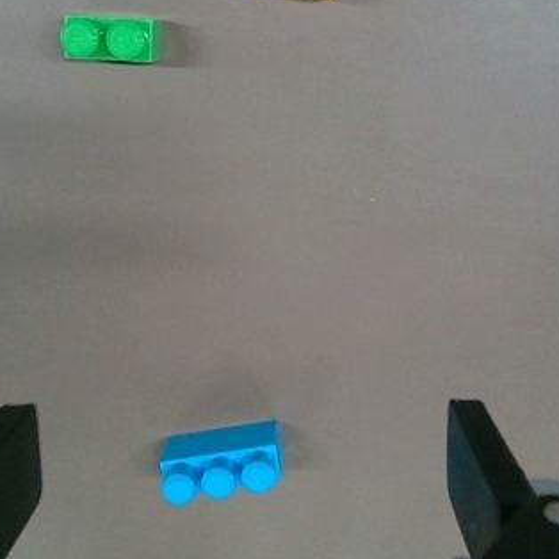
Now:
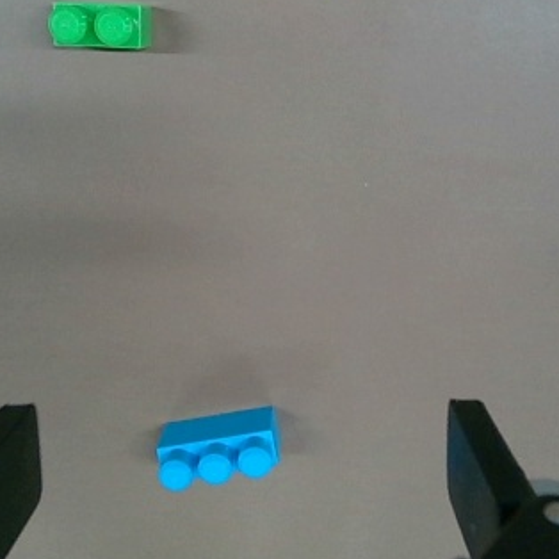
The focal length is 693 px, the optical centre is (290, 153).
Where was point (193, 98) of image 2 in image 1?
[202, 112]
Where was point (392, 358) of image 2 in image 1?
[397, 373]
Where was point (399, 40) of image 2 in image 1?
[408, 56]
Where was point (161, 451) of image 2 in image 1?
[164, 464]
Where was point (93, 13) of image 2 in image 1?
[105, 26]
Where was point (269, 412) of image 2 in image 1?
[273, 426]
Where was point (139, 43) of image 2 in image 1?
[150, 57]
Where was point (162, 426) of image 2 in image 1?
[165, 439]
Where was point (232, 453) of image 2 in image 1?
[235, 467]
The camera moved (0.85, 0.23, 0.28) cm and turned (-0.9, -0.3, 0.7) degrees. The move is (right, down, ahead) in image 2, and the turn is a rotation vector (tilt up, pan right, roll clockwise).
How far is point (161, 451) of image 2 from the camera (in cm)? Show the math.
Same point in image 1: (164, 464)
Lens distortion: small
Without the rotation = (164, 464) rotated by (0.9, 0.3, -0.7) degrees = (172, 452)
Disparity in x = 172 − 161 = 11 px
Pixels from centre = 172 − 290 = -118 px
Depth = (focal length × move right − pixels from centre × move ahead) ÷ disparity = (693 × 0.85 − (-118) × 0.28) ÷ 11 = (589.05 − (-33.04)) ÷ 11 = 622.09 ÷ 11 = 56.6 cm
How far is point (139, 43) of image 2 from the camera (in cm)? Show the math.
Same point in image 1: (150, 57)
Lens distortion: small
Without the rotation = (150, 57) rotated by (0.9, 0.3, -0.7) degrees = (152, 48)
Disparity in x = 152 − 139 = 13 px
Pixels from centre = 152 − 290 = -138 px
Depth = (focal length × move right − pixels from centre × move ahead) ÷ disparity = (693 × 0.85 − (-138) × 0.28) ÷ 13 = (589.05 − (-38.64)) ÷ 13 = 627.69 ÷ 13 = 48.3 cm
